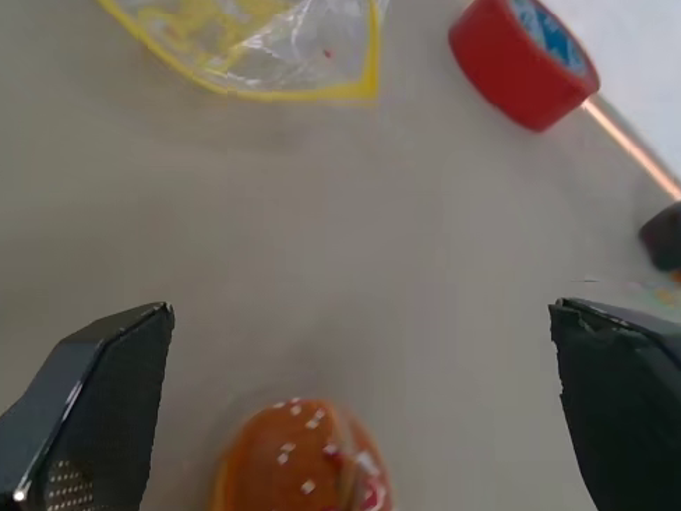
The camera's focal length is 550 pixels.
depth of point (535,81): 39.1 cm
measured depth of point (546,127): 43.0 cm
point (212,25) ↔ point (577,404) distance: 22.1 cm
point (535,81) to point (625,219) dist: 14.0 cm
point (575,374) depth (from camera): 9.2 cm
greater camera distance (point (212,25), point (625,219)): point (625,219)
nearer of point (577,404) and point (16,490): point (16,490)
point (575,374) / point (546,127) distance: 37.7 cm
